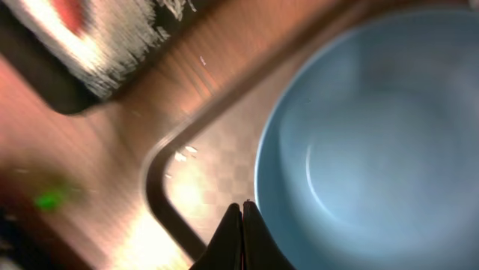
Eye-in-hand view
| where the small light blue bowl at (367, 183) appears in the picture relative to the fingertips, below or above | Above |
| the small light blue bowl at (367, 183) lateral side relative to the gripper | Right |
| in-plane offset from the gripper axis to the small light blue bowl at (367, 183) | 11 cm right, 5 cm down |
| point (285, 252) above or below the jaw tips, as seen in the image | Below |
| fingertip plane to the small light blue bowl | 9 cm |
